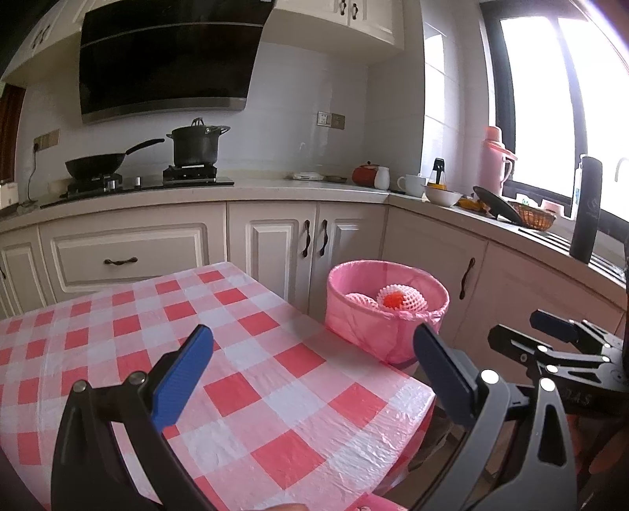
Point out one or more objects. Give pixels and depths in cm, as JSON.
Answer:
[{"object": "pink thermos", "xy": [497, 165], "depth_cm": 73.6}, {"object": "checked table", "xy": [220, 377], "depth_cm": 28.0}, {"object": "counter", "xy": [275, 189], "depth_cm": 70.3}, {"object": "pot", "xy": [197, 147], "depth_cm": 76.6}, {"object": "pink bag", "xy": [387, 315], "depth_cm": 33.3}]

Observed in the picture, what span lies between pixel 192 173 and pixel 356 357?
83.5cm

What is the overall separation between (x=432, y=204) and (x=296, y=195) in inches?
16.94

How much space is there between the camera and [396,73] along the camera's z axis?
983 mm

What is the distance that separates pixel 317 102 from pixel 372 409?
56.19 inches

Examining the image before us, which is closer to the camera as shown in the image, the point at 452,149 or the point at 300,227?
the point at 300,227

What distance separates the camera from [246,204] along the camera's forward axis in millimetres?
705

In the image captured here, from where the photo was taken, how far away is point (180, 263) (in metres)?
0.69

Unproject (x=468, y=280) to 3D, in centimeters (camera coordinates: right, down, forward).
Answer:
(44.3, 6.1, 59.5)

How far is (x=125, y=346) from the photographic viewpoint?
0.29m

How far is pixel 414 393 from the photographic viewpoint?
0.28 metres

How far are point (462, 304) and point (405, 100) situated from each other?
39.79 inches

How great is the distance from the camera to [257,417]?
0.763ft

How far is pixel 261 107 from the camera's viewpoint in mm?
1083

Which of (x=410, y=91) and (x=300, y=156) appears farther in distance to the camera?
(x=300, y=156)

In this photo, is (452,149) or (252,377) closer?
(252,377)

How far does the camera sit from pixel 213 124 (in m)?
1.02

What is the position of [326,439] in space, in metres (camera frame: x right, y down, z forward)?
(0.014, 0.199, 0.212)
